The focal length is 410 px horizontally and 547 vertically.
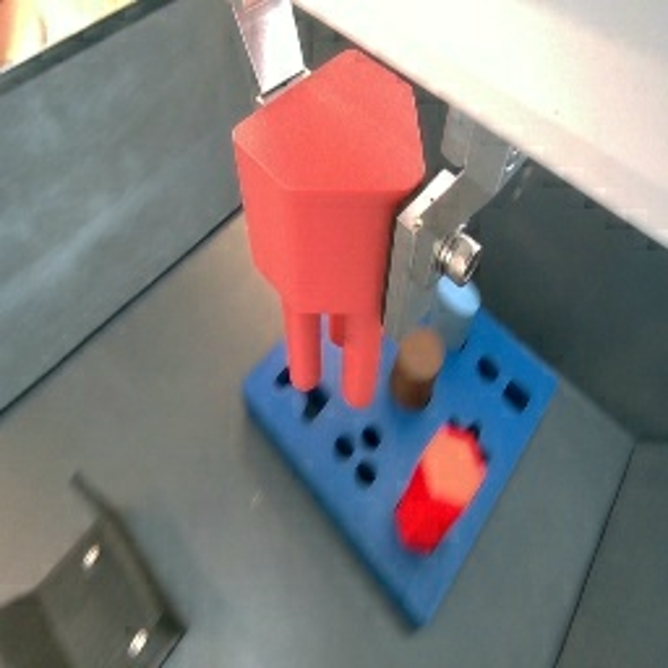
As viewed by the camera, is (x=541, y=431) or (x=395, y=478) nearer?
(x=395, y=478)

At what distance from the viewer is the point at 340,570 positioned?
0.379 m

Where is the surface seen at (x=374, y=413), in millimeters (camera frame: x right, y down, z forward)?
(46, 57, 391)

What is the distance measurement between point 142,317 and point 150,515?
0.602ft

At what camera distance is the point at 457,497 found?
258mm

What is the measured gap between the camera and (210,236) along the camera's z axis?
546 mm

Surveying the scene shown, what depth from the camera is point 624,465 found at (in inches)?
16.77

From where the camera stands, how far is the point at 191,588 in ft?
1.215

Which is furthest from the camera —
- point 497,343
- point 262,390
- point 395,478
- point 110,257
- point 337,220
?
point 110,257

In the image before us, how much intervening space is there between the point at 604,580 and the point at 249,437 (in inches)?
13.74

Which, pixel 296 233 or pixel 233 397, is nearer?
pixel 296 233

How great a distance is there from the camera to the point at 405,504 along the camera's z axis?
12.67 inches

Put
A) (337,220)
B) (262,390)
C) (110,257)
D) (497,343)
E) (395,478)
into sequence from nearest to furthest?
(337,220) < (395,478) < (262,390) < (497,343) < (110,257)

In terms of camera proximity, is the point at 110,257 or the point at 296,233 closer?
the point at 296,233

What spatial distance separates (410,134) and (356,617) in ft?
1.116

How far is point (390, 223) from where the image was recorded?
0.113 metres

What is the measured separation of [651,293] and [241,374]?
409 mm

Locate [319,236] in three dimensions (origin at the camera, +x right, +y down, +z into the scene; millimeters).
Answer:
(-2, -21, 118)

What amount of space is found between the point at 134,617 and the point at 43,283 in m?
0.287

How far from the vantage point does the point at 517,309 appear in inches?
18.79

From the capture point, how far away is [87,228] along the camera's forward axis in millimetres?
467

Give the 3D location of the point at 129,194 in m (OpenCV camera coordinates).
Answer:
(-0.239, -0.127, 0.489)

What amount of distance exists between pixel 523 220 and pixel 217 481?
0.378m
